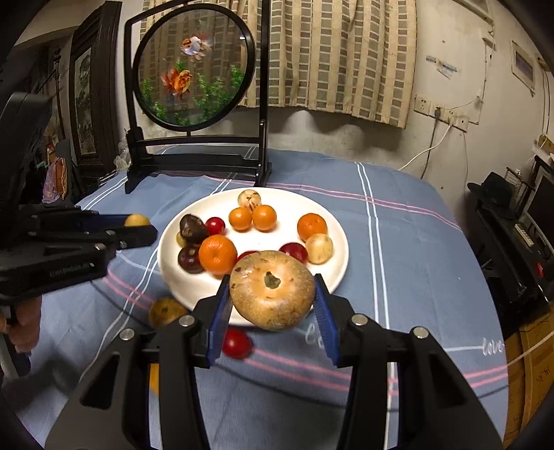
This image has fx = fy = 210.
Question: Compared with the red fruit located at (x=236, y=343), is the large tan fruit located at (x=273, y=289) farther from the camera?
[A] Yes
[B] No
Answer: [B]

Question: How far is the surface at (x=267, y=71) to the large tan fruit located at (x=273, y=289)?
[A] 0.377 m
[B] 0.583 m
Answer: [A]

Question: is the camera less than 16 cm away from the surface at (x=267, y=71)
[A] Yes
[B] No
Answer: [B]

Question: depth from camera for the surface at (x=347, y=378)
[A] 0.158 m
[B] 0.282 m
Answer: [A]

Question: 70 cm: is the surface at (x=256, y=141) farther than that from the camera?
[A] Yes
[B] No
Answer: [B]

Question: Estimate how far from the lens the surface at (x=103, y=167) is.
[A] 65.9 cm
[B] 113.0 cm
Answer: [B]

